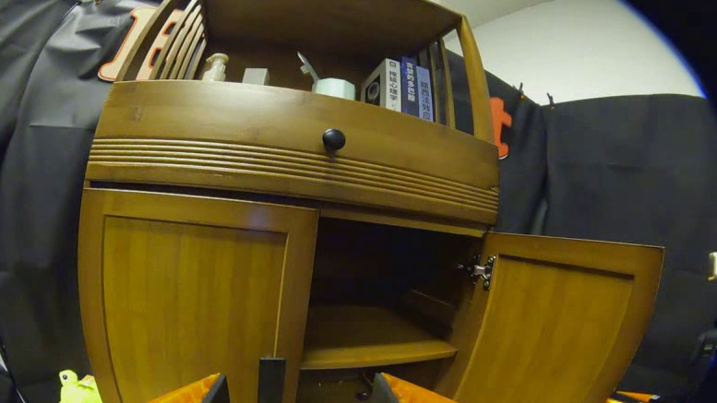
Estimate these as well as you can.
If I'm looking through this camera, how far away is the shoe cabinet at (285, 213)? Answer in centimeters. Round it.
30
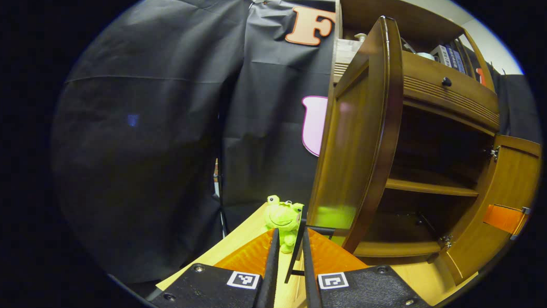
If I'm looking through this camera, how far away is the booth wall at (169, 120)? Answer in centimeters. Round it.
38
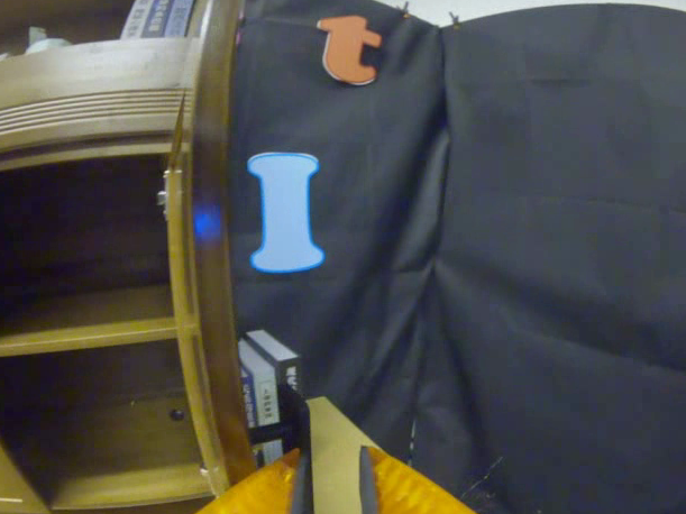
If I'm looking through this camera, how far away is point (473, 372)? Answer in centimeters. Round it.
87
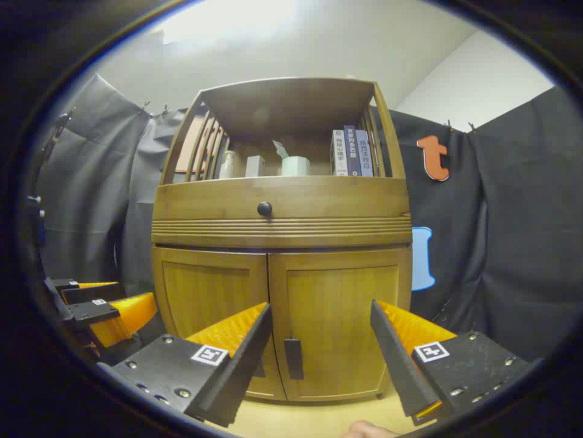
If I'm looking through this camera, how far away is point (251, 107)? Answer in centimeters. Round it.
53
